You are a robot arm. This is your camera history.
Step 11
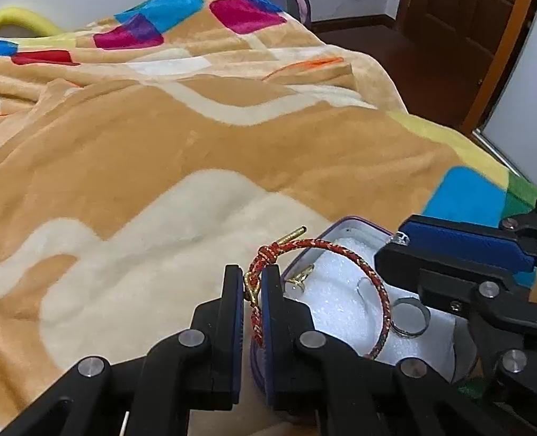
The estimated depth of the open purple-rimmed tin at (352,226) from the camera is 6.4 inches.
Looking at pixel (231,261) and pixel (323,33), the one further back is pixel (323,33).
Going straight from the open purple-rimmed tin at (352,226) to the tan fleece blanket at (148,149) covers 5.3 inches.
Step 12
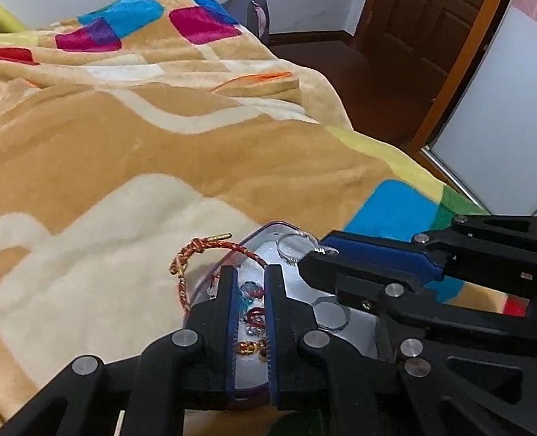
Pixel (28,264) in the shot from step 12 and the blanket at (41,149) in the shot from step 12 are 3.2 inches apart.
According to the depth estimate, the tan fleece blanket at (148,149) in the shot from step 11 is 7.8 inches from the camera.
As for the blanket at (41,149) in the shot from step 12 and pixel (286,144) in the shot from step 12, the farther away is pixel (286,144) in the shot from step 12.
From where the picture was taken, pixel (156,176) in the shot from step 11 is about 7.5 inches away.
